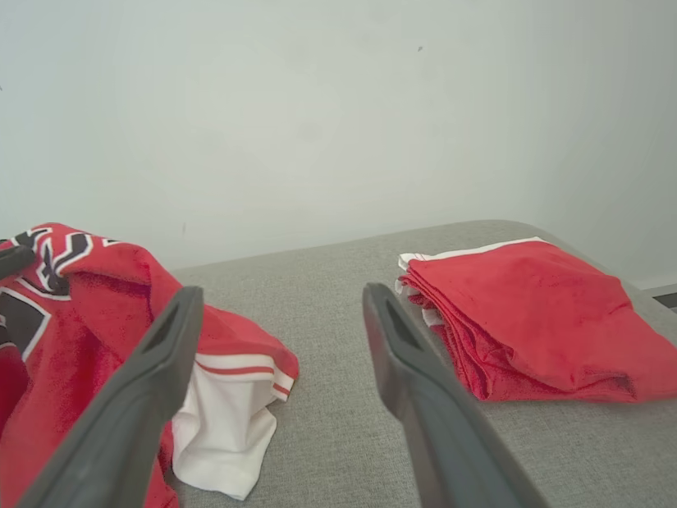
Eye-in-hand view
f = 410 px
Find the distance between point column 231, row 432 and the camera.
A: 228 millimetres B: 151 millimetres
A
How far off is point column 445, row 90 from whoever took this picture?
A: 607 millimetres B: 1110 millimetres
A
Estimate the true distance between point column 231, row 432 and point column 345, row 210.
A: 891 millimetres B: 469 millimetres C: 1691 millimetres
B
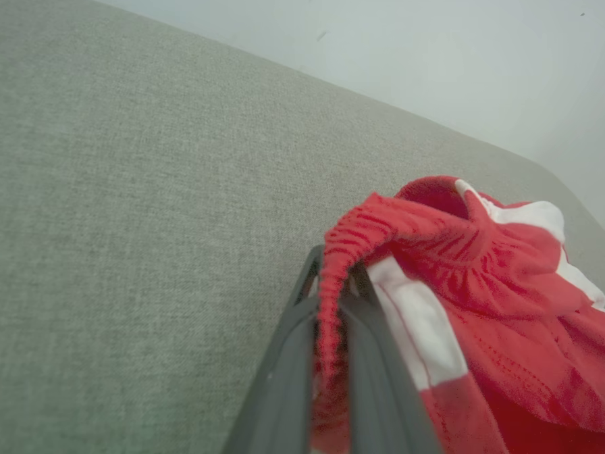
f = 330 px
Find the distance between point column 565, row 17 and the camera.
A: 499 millimetres B: 243 millimetres
A
How far off is point column 86, row 180 from whoever took this picture?
A: 148 millimetres B: 74 millimetres
A
Estimate the true distance between point column 223, row 209 and point column 272, row 314.
A: 83 millimetres B: 59 millimetres C: 42 millimetres
B
